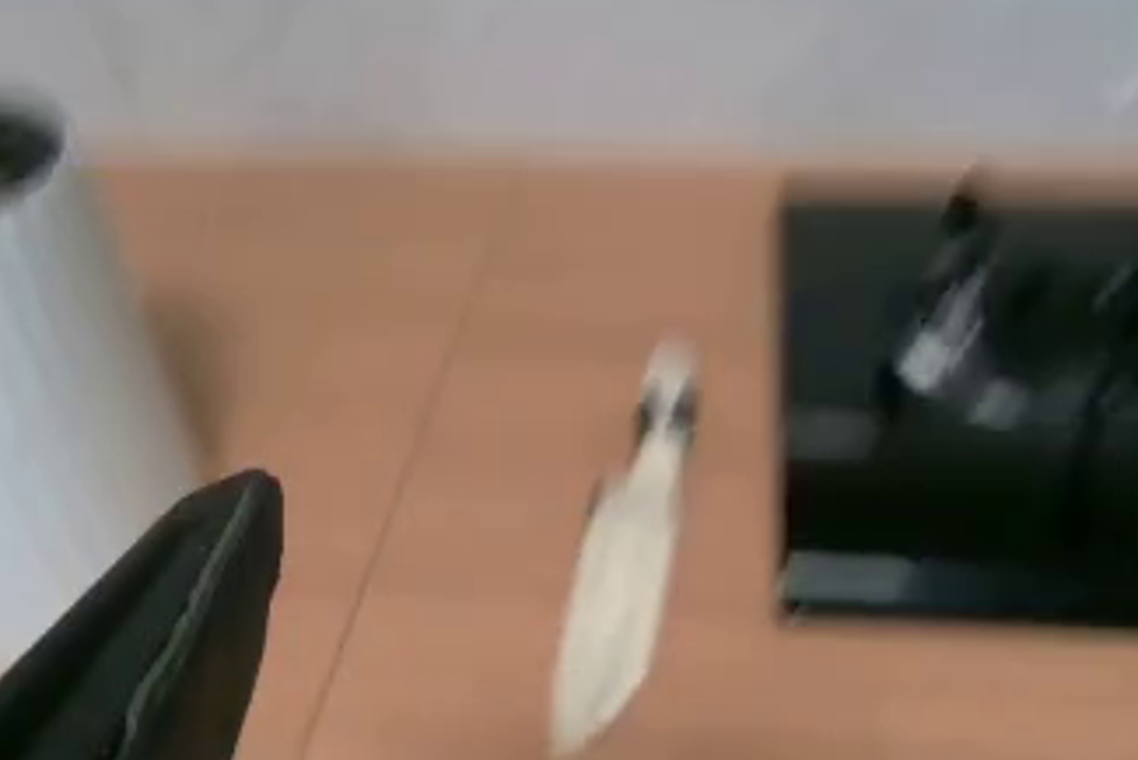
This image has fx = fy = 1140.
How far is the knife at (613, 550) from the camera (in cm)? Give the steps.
Real span ≈ 4.0 cm
Opposite edges: (581, 543), (670, 563)
Span in the image = √((670 - 581)² + (563 - 543)²) = 91 px
Distance from the camera = focal length × real span / span in the image = 1140 × 4.0 / 91 = 50.1 cm
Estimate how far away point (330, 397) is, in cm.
59.5
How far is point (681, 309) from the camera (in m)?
0.635
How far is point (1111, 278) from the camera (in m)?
0.593
